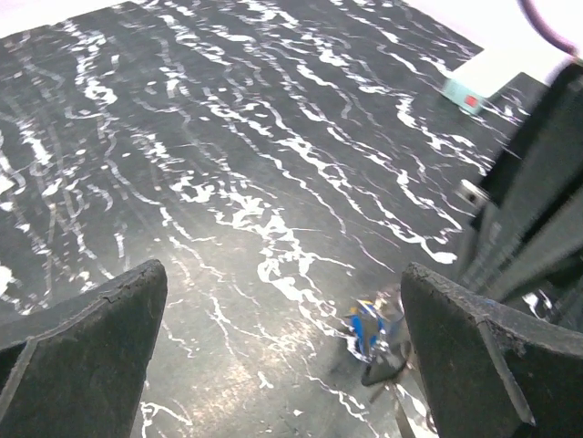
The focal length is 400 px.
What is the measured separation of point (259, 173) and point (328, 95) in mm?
169

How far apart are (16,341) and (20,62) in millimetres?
568

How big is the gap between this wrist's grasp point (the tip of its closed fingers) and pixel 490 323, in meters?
0.079

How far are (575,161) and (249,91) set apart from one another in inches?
16.45

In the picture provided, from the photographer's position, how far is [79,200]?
39.2 cm

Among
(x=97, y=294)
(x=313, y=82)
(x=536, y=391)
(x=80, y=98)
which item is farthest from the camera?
(x=313, y=82)

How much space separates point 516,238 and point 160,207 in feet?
1.060

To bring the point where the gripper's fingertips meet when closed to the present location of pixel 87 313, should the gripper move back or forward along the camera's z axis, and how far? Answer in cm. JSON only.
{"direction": "back", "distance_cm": 5.8}

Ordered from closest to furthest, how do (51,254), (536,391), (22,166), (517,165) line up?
1. (536,391)
2. (517,165)
3. (51,254)
4. (22,166)

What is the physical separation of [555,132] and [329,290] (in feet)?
0.782

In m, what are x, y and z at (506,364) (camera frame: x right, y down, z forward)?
(0.043, 0.029, 0.078)

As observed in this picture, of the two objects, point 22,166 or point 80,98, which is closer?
point 22,166

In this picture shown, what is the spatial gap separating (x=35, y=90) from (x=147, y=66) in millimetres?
138

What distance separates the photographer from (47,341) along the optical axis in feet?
0.248

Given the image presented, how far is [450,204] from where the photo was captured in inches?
17.34

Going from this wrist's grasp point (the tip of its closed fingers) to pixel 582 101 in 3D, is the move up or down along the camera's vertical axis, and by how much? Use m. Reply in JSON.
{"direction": "up", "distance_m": 0.066}

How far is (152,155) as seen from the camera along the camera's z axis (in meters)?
0.435

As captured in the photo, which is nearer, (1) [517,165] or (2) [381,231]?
(1) [517,165]

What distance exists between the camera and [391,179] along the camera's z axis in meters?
0.453

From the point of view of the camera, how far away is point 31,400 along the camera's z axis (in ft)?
0.231

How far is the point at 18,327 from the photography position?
8.5 cm

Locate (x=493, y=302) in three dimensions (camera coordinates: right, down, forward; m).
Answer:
(0.052, 0.022, 0.101)

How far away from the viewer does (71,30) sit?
55.0 centimetres

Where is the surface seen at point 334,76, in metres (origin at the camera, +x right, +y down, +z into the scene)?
(0.061, -0.200, 0.553)

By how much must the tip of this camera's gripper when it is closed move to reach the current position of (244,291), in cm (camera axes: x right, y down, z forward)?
(-3.9, 4.6, 20.6)

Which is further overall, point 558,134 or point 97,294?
point 558,134

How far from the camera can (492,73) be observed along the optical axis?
54.2cm
